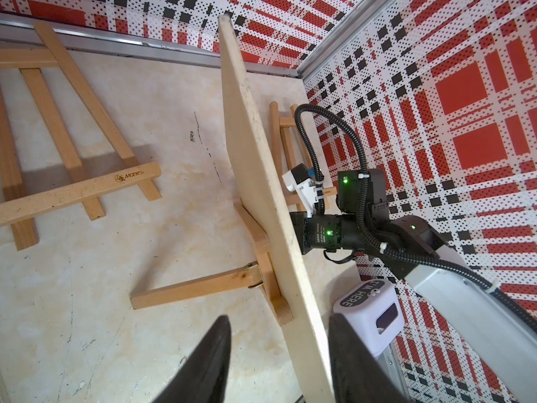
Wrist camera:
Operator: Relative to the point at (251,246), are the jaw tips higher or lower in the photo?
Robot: lower
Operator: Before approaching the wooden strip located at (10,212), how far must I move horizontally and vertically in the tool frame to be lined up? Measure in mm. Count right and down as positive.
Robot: (-311, 42)
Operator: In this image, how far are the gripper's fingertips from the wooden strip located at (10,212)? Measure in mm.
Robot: 355
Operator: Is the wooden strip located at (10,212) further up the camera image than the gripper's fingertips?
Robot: yes
